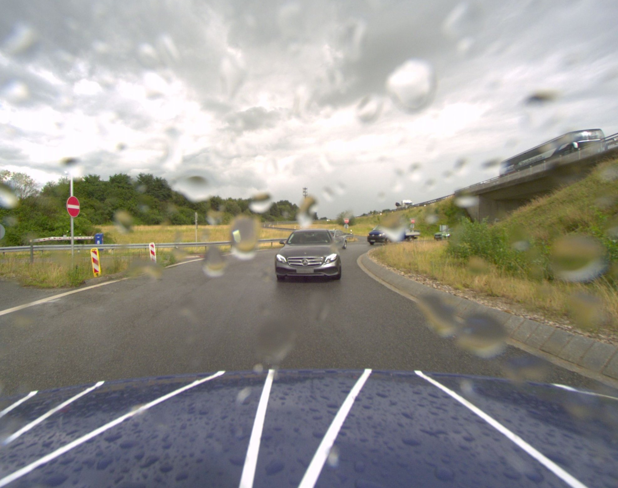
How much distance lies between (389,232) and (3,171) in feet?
130

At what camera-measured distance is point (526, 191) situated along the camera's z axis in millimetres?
35800

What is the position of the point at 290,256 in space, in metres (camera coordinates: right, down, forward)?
(-0.62, 0.33, 8.09)

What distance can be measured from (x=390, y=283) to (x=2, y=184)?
35.8 meters

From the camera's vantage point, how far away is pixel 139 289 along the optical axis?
7.78 m

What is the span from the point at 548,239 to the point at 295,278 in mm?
9859

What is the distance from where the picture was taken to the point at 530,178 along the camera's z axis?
105 feet

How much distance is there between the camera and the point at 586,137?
31009mm

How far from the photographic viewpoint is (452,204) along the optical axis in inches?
2002

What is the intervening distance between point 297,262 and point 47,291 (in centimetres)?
708

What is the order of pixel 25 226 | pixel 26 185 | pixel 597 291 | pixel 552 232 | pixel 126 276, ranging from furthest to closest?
1. pixel 26 185
2. pixel 25 226
3. pixel 552 232
4. pixel 126 276
5. pixel 597 291

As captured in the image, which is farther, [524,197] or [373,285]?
[524,197]

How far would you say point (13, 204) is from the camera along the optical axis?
81.4 feet

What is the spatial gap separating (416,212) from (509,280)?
6323 cm

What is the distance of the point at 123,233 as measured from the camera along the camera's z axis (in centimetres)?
4103

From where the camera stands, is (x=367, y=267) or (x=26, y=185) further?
(x=26, y=185)

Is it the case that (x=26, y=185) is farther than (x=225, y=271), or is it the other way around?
(x=26, y=185)

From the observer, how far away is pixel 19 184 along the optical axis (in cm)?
2582

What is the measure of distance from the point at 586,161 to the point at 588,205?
16.2m

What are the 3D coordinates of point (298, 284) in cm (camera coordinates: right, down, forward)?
(-38, 111, 808)

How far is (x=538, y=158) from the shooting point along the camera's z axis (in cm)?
3481

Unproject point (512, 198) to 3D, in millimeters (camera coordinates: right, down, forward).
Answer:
(27008, -6360, 42558)

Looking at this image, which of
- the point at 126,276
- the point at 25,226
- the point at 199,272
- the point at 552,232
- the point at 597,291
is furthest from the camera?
the point at 25,226
